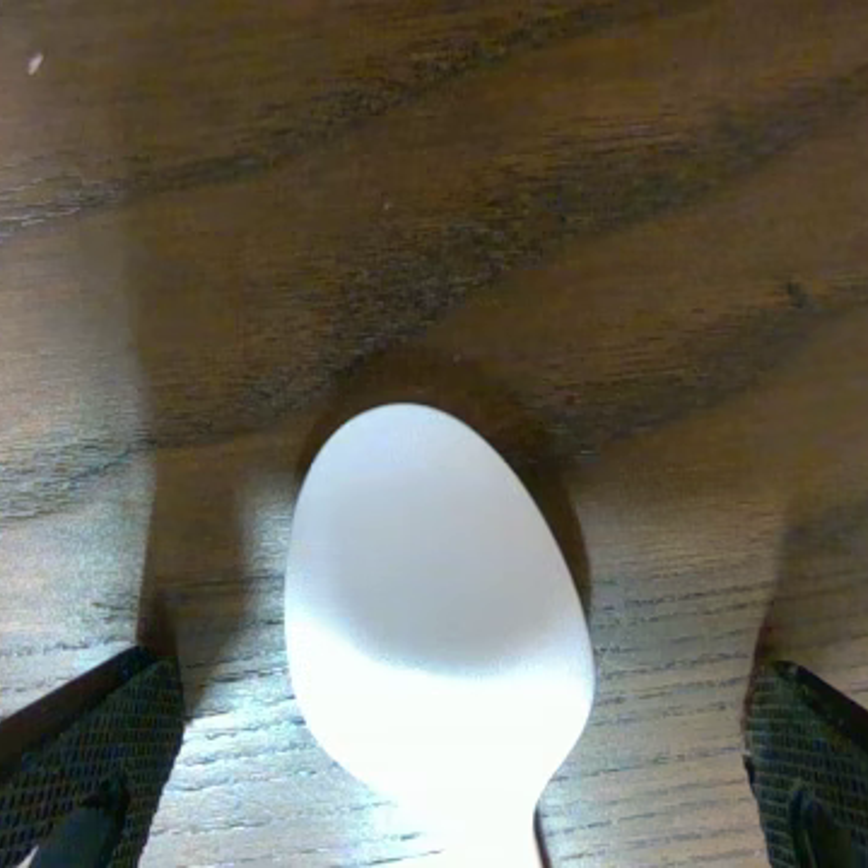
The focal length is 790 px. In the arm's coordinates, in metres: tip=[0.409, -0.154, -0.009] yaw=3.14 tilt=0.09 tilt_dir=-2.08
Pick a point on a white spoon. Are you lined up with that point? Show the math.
White spoon: pixel (435, 630)
Where the gripper would land: (456, 718)
Offset right in the image ≈ -0.003 m
Offset up in the image ≈ 0.015 m
Image right, in the arm's axes = (cos(yaw), sin(yaw)) = (cos(3.14), sin(3.14)) = (-1.000, 0.002)
Image up, in the arm's axes = (-sin(yaw), cos(yaw)) = (-0.002, -1.000)
Move = offset right * image right + offset up * image up = -0.003 * (-1.000, 0.002) + 0.015 * (-0.002, -1.000) = (0.003, -0.015) m
New position = tip + move = (0.409, -0.154) + (0.003, -0.015) = (0.412, -0.169) m
Length of the move = sqrt(0.003^2 + (-0.015)^2) = 0.015 m
Lined up (within 0.02 m)? 0.015 < 0.02, so yes
